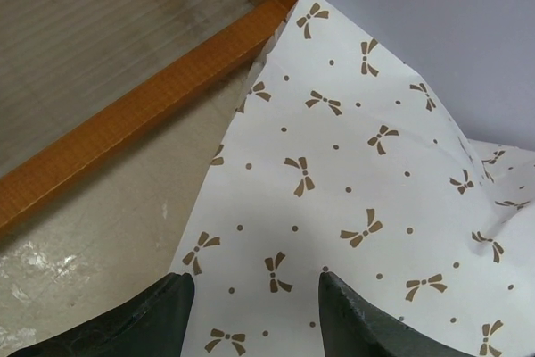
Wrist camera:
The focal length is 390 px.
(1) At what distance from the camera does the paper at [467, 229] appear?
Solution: approx. 194 mm
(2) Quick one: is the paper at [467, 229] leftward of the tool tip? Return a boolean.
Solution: false
